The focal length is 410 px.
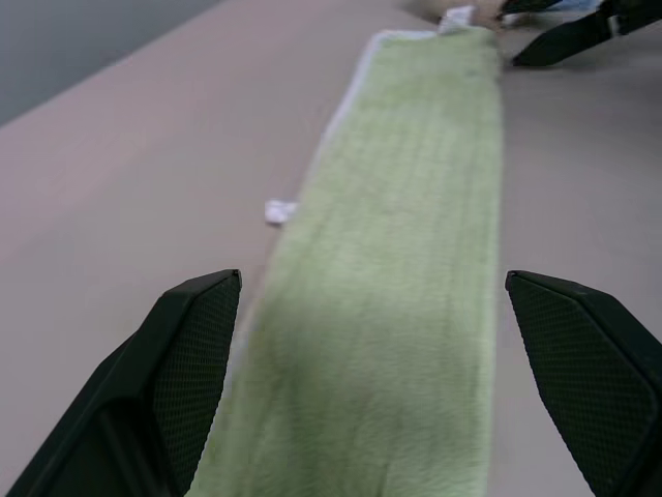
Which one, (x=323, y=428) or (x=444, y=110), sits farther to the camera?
(x=444, y=110)

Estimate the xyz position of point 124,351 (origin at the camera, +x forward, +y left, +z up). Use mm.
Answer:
(64, 32, -16)

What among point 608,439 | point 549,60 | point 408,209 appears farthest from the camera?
point 549,60

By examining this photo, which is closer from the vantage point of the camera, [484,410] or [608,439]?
[608,439]

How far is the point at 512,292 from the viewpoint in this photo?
0.103m

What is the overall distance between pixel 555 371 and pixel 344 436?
0.092 meters

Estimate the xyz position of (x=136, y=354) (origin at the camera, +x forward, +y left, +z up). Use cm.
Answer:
(6.3, 3.0, -1.6)

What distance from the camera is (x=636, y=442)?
0.196ft

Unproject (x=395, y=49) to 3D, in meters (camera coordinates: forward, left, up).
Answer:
(0.355, -0.057, 0.177)

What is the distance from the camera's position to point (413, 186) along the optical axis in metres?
0.239

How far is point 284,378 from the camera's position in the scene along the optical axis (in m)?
0.166

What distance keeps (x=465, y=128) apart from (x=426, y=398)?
187mm

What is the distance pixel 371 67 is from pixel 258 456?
30.2cm

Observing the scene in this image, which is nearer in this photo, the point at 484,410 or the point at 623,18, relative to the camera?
the point at 484,410

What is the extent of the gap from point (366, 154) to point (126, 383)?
8.91 inches

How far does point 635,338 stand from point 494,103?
0.859ft

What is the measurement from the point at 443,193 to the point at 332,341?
0.368ft

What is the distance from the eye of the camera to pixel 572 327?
7.6cm

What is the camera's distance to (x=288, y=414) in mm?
157

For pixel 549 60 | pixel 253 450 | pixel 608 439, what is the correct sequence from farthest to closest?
pixel 549 60
pixel 253 450
pixel 608 439

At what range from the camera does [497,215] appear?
0.221 meters

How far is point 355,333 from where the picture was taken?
0.586ft

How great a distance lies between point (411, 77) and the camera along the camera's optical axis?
0.322 metres
